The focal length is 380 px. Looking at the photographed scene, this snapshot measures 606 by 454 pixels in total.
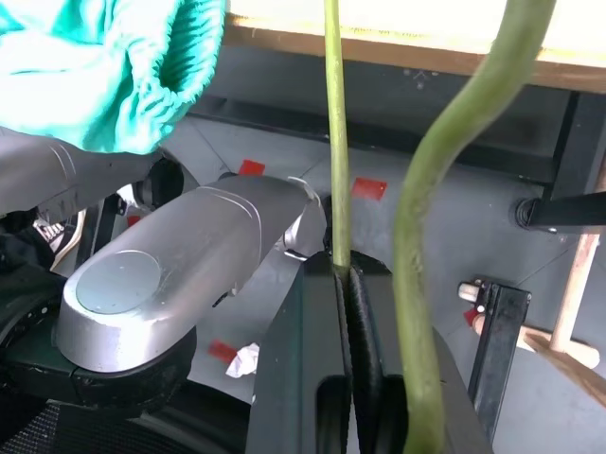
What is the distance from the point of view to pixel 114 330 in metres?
0.226

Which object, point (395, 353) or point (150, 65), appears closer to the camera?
point (395, 353)

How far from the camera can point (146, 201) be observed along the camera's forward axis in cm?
53.3

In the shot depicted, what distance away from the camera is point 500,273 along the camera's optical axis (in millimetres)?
801

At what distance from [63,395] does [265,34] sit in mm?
246

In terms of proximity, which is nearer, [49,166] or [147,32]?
[147,32]

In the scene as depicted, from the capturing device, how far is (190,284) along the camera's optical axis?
10.05 inches

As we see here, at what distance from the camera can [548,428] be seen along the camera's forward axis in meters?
0.780

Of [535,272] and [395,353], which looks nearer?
[395,353]

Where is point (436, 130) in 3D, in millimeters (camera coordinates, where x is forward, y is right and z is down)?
(57, 21, -15)

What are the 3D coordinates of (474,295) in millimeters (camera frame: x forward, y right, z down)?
(796, 379, 148)

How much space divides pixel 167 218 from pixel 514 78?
0.276 m

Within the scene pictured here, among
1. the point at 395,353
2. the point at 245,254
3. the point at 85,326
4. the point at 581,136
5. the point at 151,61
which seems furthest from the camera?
the point at 581,136

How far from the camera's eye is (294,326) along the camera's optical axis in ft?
0.227

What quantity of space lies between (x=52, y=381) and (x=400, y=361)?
25.2cm

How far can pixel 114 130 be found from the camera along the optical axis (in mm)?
156

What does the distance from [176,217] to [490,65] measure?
273 mm

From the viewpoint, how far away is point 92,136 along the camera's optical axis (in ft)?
0.522

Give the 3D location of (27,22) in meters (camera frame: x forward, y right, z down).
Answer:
(0.156, -0.114, -0.086)

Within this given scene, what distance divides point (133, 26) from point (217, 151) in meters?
0.943

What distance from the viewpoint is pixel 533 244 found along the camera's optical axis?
775 mm

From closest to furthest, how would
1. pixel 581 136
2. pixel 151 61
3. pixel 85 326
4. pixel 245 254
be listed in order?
pixel 151 61
pixel 85 326
pixel 245 254
pixel 581 136
